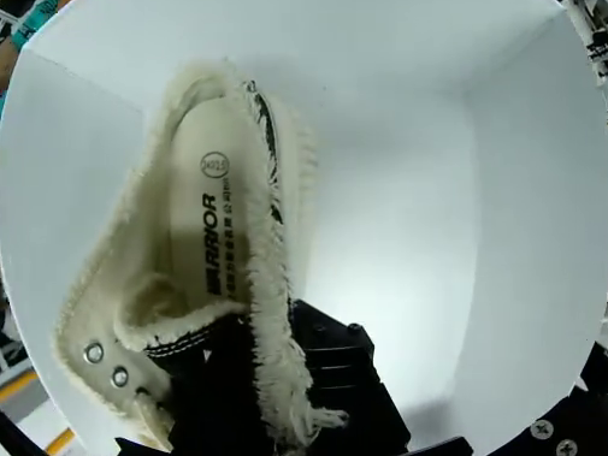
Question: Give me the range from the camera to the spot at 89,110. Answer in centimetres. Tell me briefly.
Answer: Roughly 18.1 cm from the viewpoint.

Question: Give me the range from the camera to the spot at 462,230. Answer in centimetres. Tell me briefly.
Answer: Roughly 18.6 cm from the viewpoint.

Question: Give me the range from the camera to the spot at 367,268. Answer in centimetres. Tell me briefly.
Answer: Roughly 19.0 cm from the viewpoint.

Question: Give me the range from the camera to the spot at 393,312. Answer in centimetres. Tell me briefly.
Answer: Roughly 19.3 cm from the viewpoint.

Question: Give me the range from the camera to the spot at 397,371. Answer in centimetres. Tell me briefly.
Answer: Roughly 20.0 cm from the viewpoint.

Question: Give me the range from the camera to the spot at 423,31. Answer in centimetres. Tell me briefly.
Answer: Roughly 16.8 cm from the viewpoint.

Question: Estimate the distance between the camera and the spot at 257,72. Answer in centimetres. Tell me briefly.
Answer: Estimated at 17.7 cm.

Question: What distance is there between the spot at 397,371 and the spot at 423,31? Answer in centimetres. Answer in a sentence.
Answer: I get 31.9 cm.

